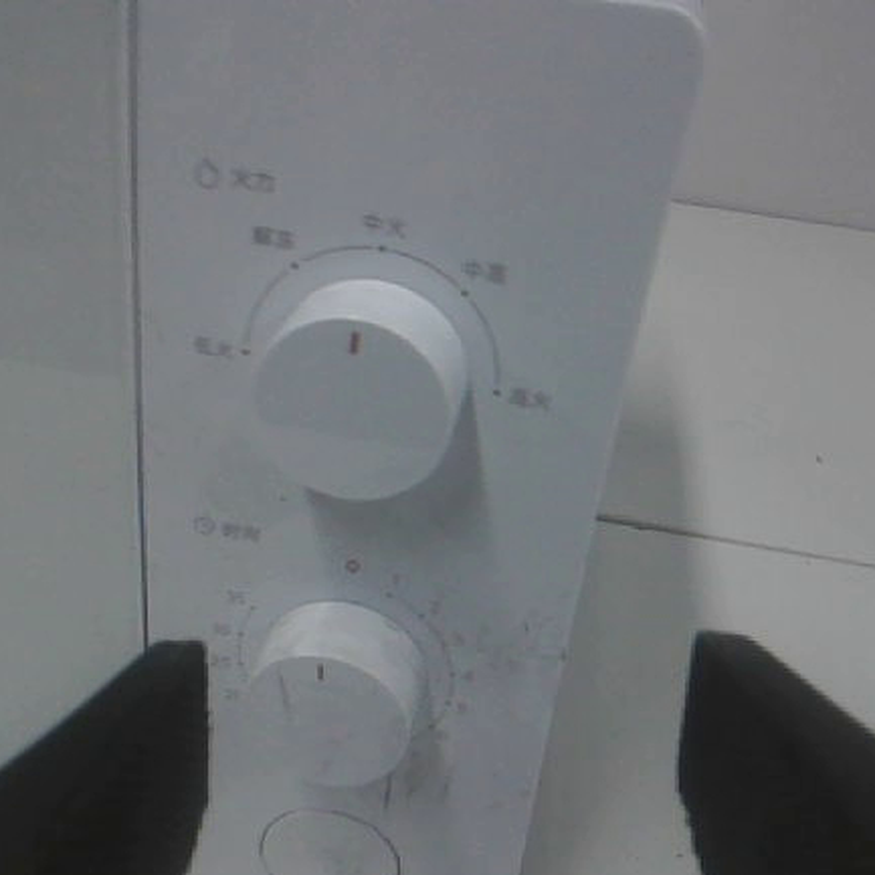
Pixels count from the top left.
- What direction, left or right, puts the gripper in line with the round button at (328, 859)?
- left
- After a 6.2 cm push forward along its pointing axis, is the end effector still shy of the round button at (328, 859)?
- yes
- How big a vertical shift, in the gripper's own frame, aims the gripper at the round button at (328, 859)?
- down 11.5 cm
